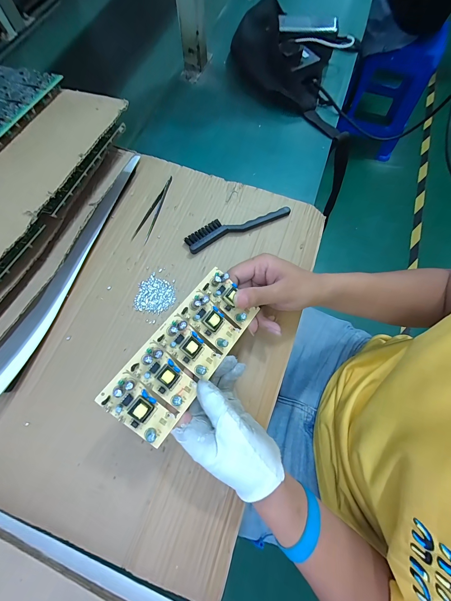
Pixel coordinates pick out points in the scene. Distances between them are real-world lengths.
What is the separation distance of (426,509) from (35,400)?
1.347ft

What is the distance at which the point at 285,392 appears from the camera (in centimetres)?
50.7

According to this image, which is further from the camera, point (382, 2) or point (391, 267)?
point (391, 267)

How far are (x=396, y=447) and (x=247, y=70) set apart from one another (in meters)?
0.633

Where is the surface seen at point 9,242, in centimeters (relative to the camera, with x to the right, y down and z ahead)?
(-22.4, -6.0, 26.2)

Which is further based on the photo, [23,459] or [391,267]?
[391,267]

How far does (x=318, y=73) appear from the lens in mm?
487

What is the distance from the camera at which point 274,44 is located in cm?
47.6

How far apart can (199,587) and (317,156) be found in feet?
2.019

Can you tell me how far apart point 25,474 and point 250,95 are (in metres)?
0.685

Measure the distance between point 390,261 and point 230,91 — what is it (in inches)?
46.50

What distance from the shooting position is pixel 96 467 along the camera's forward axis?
28.4 cm

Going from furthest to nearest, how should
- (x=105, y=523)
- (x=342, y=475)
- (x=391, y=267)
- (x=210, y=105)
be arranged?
(x=391, y=267) > (x=210, y=105) > (x=342, y=475) > (x=105, y=523)

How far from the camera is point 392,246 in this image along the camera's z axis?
4.198 ft

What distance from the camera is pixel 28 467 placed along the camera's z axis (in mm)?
277

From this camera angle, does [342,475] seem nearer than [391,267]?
Yes

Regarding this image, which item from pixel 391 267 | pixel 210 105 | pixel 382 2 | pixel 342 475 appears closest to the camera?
pixel 342 475

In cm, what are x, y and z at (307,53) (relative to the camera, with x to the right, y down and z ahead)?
(15.6, -47.3, 48.2)

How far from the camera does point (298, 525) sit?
0.247 metres

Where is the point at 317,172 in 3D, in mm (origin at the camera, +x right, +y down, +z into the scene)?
(170, -234, 463)

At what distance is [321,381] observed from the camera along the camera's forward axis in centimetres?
48.1

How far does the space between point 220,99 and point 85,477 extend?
63.8 cm

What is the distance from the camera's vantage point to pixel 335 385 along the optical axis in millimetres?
437
